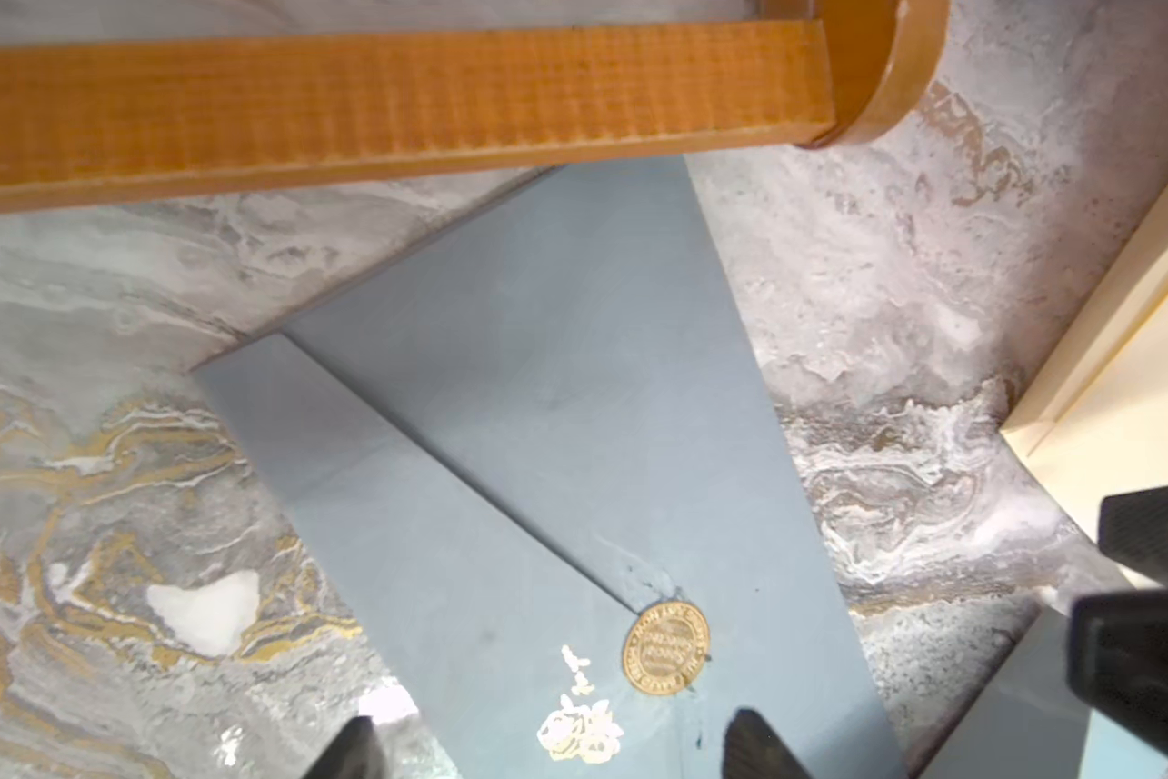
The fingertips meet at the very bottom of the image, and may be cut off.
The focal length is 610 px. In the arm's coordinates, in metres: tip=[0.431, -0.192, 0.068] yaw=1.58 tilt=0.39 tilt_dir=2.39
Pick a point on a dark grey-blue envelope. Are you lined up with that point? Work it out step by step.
Dark grey-blue envelope: at (541, 471)
Spot straight below the gripper: (494, 579)
Offset right in the image ≈ 0.012 m
Offset up in the image ≈ 0.024 m
Image right, in the arm's axes = (cos(yaw), sin(yaw)) = (cos(1.58), sin(1.58)) = (-0.009, 1.000)
Image up, in the arm's axes = (-sin(yaw), cos(yaw)) = (-1.000, -0.009)
Move = offset right · image right + offset up · image up = 0.012 · (-0.009, 1.000) + 0.024 · (-1.000, -0.009) = (-0.024, 0.012) m
Target = tip + move = (0.431, -0.192) + (-0.024, 0.012) = (0.407, -0.180) m
Distance to move = √((-0.024)² + 0.012²) = 0.027 m
Lined up (within 0.02 m)? 0.027 ≥ 0.02, so no
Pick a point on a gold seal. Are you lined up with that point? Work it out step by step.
Gold seal: at (670, 647)
Spot straight below the gripper: (494, 579)
Offset right in the image ≈ 0.047 m
Offset up in the image ≈ -0.025 m
Image right, in the arm's axes = (cos(yaw), sin(yaw)) = (cos(1.58), sin(1.58)) = (-0.009, 1.000)
Image up, in the arm's axes = (-sin(yaw), cos(yaw)) = (-1.000, -0.009)
Move = offset right · image right + offset up · image up = 0.047 · (-0.009, 1.000) + (-0.025) · (-1.000, -0.009) = (0.025, 0.047) m
Target = tip + move = (0.431, -0.192) + (0.025, 0.047) = (0.456, -0.145) m
Distance to move = √(0.025² + 0.047²) = 0.053 m
Lined up (within 0.02 m)? 0.053 ≥ 0.02, so no
